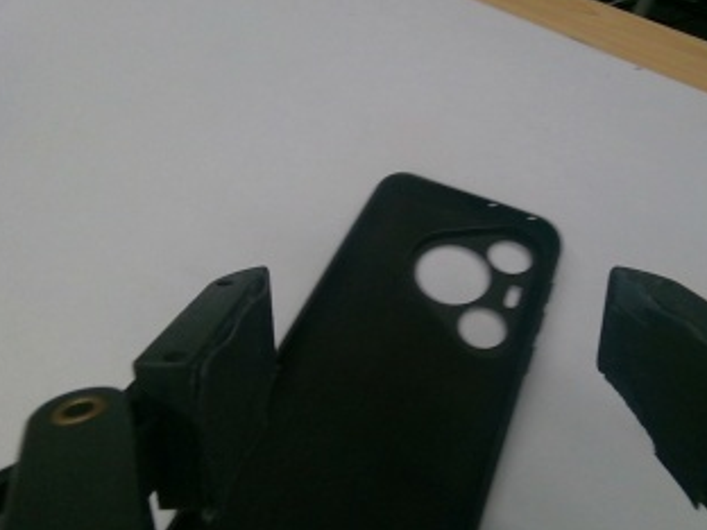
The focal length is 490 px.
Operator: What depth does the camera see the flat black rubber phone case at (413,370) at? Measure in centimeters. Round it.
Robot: 17cm.
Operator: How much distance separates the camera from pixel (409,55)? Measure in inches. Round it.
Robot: 11in.
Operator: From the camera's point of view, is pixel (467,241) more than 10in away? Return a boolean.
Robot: False
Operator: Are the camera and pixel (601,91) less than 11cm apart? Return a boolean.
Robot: False
